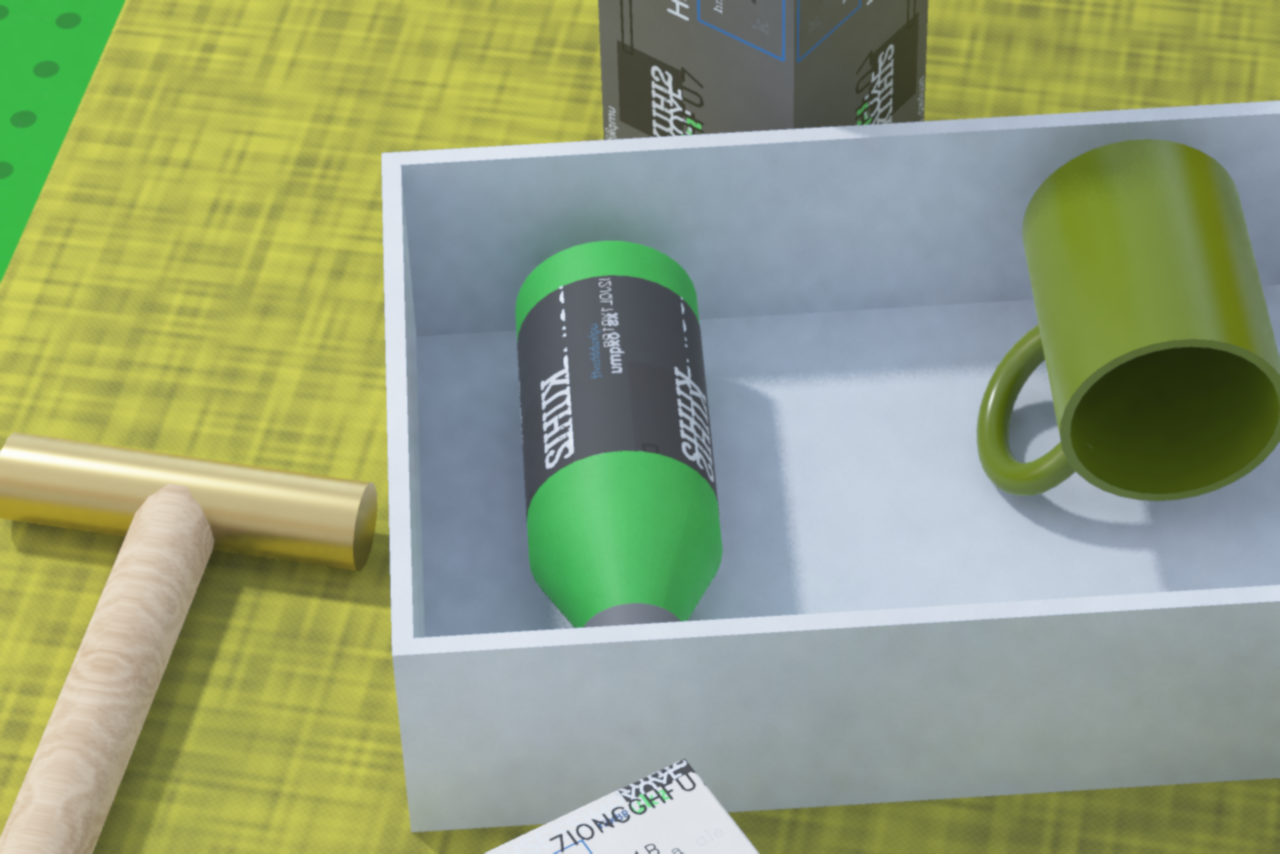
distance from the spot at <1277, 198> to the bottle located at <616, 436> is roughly 23.4 cm
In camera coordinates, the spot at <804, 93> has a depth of 118.4 cm.
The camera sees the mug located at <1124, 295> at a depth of 111.3 cm.
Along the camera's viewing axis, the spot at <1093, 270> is 112.6 cm out.
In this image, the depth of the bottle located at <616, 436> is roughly 111.4 cm.
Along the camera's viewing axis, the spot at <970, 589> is 114.5 cm out.
